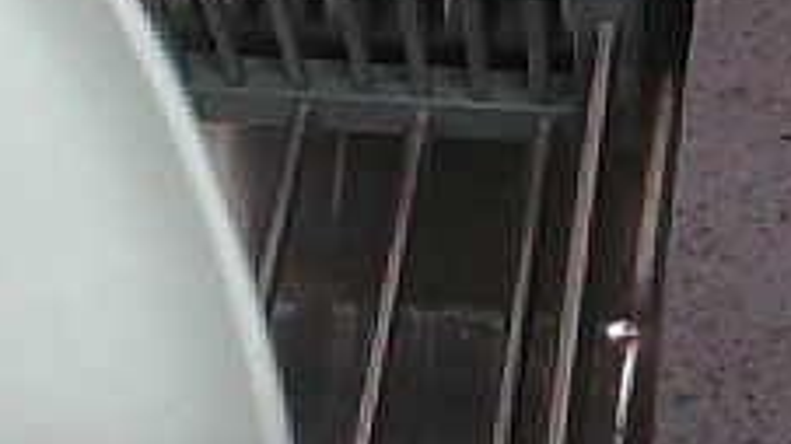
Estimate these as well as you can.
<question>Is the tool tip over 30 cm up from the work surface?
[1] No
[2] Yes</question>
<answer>[1]</answer>
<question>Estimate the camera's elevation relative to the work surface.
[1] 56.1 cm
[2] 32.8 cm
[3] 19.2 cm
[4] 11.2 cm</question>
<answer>[2]</answer>
